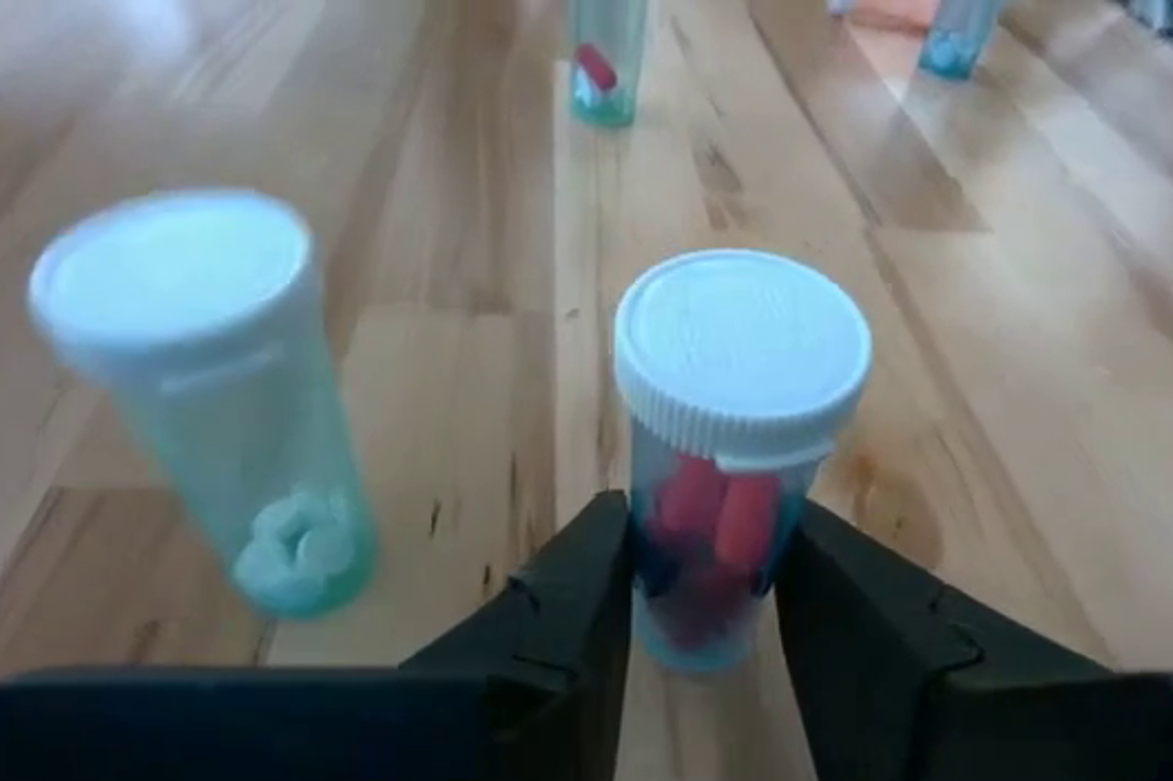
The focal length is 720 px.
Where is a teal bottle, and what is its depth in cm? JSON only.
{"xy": [220, 410], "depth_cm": 7.6}
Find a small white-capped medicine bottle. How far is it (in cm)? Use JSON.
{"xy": [715, 498], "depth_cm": 7.5}
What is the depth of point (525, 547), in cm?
12.7
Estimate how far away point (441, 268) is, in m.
0.176
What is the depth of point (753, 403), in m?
0.066
